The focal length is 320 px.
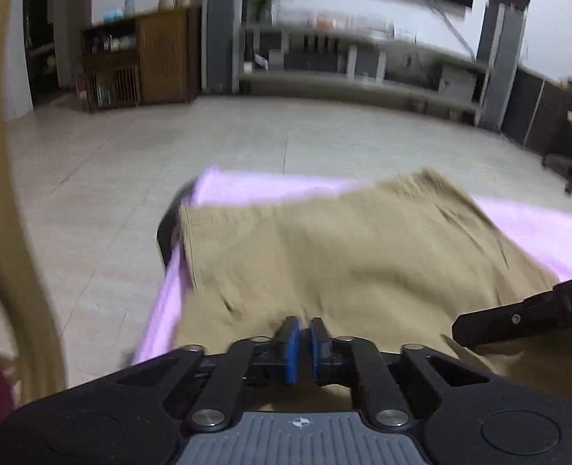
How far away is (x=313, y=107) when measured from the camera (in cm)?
180.2

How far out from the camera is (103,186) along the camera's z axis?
40.70 inches

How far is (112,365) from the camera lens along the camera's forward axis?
0.528 m

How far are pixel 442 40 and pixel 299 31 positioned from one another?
102.0 centimetres

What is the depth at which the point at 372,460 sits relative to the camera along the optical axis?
1.86 inches

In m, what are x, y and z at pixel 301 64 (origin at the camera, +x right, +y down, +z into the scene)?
(0.089, -1.088, 1.832)

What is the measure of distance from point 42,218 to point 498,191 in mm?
1872

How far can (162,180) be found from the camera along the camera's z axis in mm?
1059

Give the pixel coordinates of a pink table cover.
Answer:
(555, 227)

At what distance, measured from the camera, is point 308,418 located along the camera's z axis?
0.059 metres

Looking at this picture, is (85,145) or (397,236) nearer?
(397,236)

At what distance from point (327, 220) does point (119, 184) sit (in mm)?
1059

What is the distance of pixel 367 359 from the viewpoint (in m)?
0.086

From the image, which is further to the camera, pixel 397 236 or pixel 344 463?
pixel 397 236

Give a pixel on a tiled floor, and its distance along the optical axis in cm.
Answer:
(258, 142), 132.8 cm

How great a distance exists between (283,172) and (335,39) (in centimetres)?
126.3

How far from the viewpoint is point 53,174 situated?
1.125 meters

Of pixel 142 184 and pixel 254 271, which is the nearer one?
pixel 254 271

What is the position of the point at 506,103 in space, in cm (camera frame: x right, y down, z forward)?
(158.5, -97.7, 174.2)
